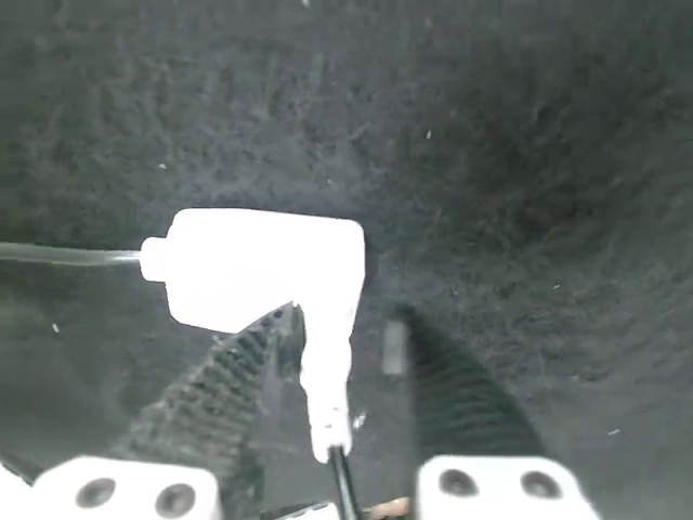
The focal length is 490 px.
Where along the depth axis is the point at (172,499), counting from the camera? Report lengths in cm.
7.5 cm
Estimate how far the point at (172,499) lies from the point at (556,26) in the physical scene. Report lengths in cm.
10.7 cm
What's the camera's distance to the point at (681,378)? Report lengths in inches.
6.6 in
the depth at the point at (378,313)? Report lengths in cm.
15.1 cm
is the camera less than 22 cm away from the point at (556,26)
yes
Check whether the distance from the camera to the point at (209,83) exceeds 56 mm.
yes
